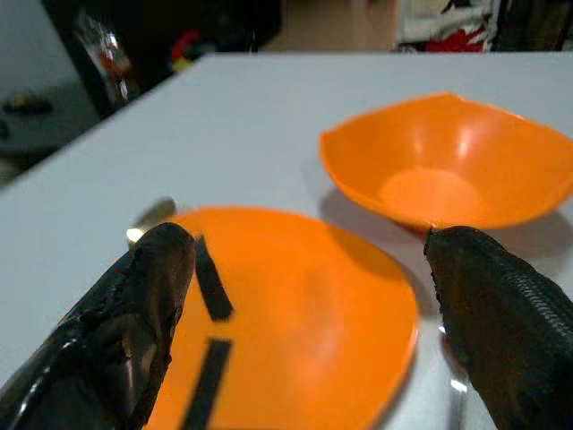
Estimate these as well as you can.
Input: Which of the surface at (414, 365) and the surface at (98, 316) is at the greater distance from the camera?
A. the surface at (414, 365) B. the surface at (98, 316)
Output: A.
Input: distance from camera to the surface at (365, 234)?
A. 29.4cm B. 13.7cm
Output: A.
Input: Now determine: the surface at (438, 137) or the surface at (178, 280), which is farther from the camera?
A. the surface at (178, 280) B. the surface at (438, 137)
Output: B.
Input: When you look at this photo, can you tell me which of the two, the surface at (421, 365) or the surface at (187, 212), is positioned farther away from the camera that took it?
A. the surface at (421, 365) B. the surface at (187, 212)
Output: B.
